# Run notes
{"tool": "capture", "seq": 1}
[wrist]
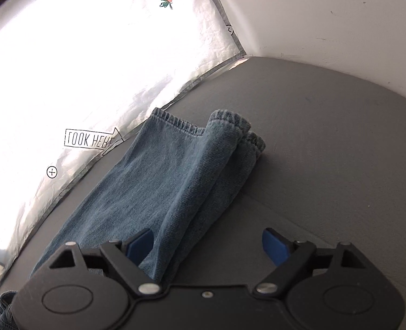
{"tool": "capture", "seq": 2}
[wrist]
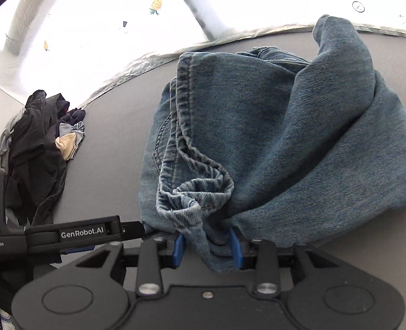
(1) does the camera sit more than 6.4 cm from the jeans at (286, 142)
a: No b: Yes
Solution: b: Yes
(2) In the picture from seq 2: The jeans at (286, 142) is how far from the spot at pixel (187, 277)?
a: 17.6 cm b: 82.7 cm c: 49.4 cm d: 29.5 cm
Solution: a: 17.6 cm
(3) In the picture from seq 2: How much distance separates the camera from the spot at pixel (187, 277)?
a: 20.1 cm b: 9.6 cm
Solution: a: 20.1 cm
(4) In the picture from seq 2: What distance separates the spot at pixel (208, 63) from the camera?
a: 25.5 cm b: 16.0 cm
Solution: b: 16.0 cm
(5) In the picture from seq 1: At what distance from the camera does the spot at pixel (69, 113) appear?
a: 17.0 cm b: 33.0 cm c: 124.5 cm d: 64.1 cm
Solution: b: 33.0 cm
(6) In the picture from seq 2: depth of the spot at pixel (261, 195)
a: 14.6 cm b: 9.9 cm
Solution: a: 14.6 cm
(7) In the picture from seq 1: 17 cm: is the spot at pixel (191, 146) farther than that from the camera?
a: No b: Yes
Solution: b: Yes
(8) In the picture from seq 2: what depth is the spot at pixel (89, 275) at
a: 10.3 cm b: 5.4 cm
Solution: b: 5.4 cm
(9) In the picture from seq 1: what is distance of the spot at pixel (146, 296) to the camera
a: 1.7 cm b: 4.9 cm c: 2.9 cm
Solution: b: 4.9 cm
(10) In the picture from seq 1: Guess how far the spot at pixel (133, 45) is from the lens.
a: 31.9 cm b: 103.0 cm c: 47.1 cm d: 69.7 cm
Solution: a: 31.9 cm
